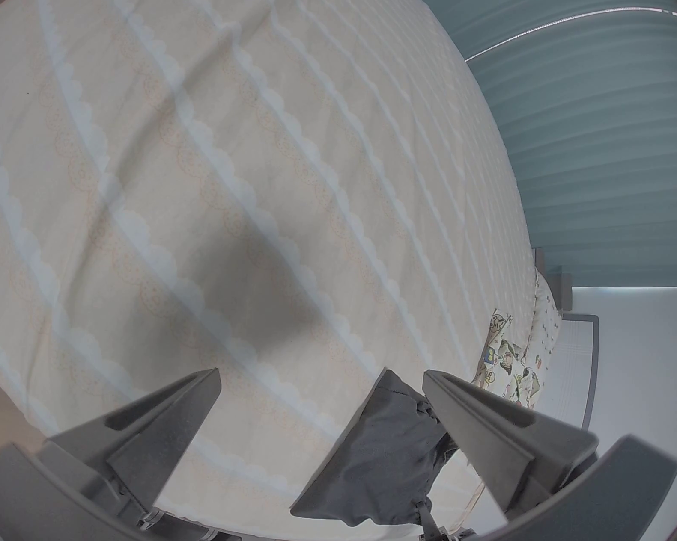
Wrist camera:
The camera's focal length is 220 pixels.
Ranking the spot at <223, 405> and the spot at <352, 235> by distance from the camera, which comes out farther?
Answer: The spot at <352, 235>
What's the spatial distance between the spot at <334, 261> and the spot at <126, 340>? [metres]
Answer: 0.172 m
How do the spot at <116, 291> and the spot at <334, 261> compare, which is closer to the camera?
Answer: The spot at <116, 291>
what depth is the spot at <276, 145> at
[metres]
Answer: 0.166 m
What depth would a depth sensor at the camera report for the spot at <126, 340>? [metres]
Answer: 0.100 m
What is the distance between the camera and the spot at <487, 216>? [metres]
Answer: 0.492 m
